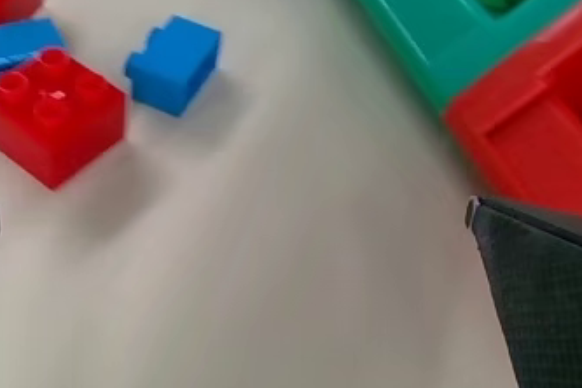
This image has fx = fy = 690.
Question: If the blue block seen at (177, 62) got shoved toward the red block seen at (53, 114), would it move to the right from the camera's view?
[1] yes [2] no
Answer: 2

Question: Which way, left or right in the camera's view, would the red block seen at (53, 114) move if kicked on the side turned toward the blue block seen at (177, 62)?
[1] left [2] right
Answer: 1

